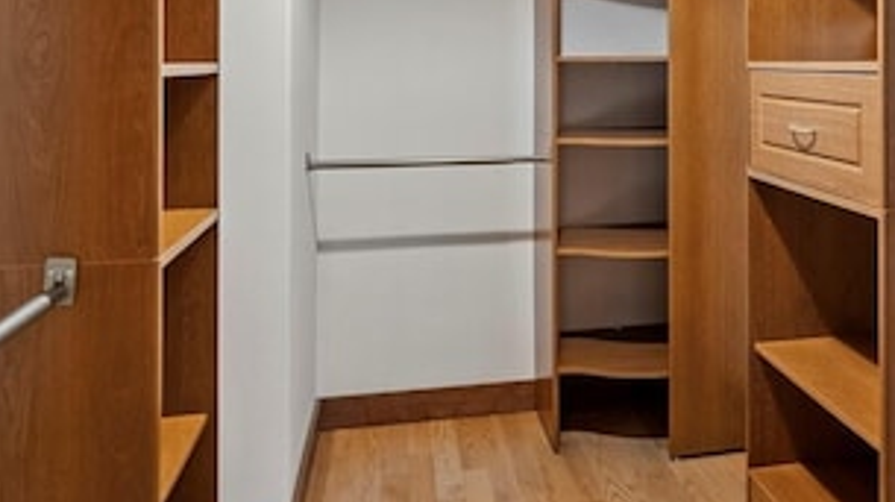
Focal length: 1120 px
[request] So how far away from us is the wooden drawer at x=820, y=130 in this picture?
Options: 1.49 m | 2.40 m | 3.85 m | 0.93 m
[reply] 2.40 m
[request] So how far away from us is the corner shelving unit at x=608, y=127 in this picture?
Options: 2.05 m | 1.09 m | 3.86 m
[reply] 3.86 m
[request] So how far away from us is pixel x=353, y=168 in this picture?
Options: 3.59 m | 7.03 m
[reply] 3.59 m
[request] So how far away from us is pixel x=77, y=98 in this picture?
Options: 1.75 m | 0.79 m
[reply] 1.75 m
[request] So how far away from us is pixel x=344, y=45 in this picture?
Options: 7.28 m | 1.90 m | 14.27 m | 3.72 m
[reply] 3.72 m
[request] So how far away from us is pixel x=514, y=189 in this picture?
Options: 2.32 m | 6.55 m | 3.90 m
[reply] 3.90 m
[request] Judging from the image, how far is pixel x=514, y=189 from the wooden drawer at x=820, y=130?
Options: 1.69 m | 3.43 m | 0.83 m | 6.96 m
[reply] 1.69 m
